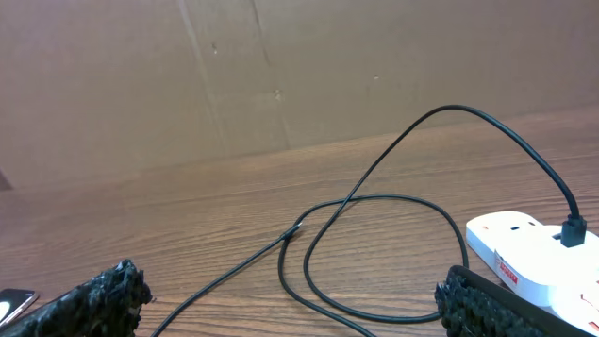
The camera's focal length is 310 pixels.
By my estimate, the spot at pixel x=307, y=192 is 0.479 meters from the camera.
The z-distance from the camera to the spot at pixel x=564, y=170 is 0.385 meters.
The estimated distance from the spot at pixel x=135, y=83 to the spot at pixel x=307, y=192 is 0.455 meters.
From the lens, the spot at pixel x=118, y=270 is about 0.083 meters away.
